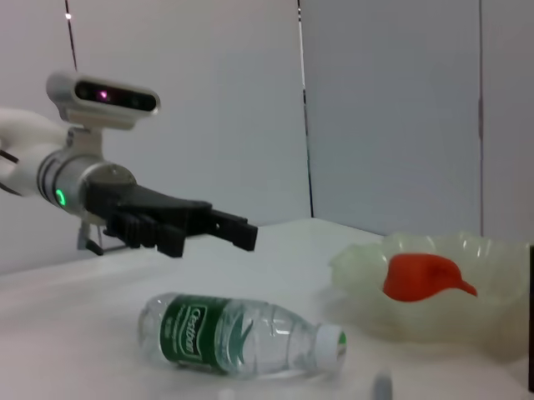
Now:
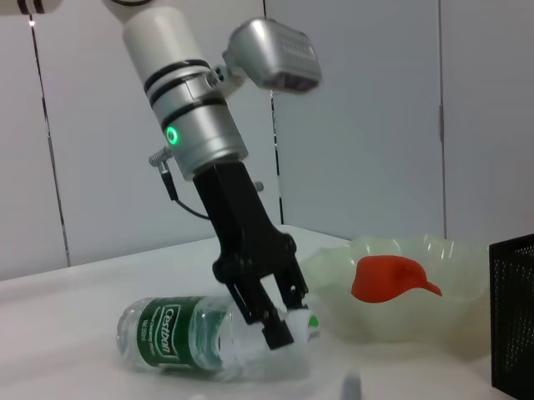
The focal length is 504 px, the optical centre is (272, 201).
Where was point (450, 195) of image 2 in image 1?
[487, 191]
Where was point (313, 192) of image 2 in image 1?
[344, 187]
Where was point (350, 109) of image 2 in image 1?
[384, 102]
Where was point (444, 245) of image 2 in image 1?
[480, 243]
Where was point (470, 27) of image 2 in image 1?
[511, 17]
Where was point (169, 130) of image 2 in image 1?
moved
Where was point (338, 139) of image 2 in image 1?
[371, 133]
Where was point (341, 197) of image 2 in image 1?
[373, 191]
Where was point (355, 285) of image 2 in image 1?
[386, 282]
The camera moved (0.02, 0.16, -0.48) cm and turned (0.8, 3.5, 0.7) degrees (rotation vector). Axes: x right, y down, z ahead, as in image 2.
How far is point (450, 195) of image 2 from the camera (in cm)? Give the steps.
Same point in image 1: (487, 191)
Lens distortion: small
With the camera's turn undone = (487, 191) rotated by (-0.8, -3.5, -0.7) degrees = (451, 196)
Shift in x = 451 - 450 = 1 px, too small to triangulate
Estimated depth ~ 66.4 cm
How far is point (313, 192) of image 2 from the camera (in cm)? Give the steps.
Same point in image 1: (344, 187)
Lens distortion: small
With the camera's turn undone = (344, 187) rotated by (-0.8, -3.5, -0.7) degrees = (313, 193)
Shift in y = 193 - 192 = 1 px, too small to triangulate
Estimated depth ~ 92.7 cm
